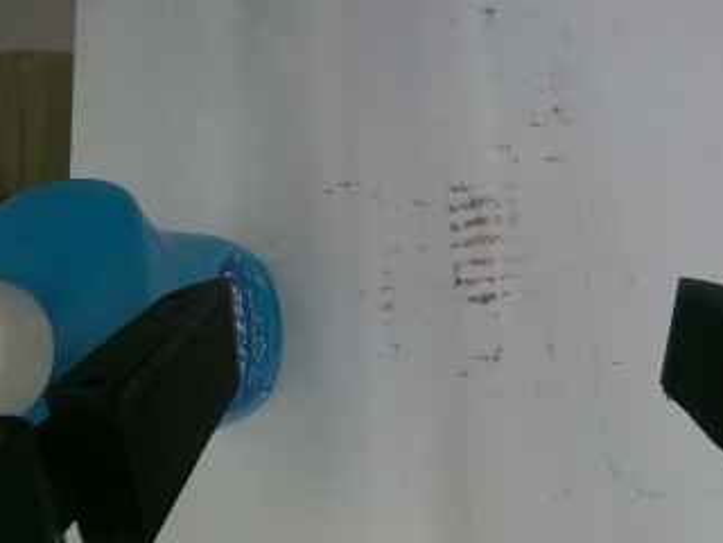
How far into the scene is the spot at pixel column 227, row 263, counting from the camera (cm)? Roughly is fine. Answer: approximately 23 centimetres
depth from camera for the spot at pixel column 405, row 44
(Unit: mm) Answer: approximately 303 millimetres
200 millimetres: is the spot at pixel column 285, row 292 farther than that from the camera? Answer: yes
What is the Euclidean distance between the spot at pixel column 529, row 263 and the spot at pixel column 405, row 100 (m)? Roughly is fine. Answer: approximately 0.12 metres
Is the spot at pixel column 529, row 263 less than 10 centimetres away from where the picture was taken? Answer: no
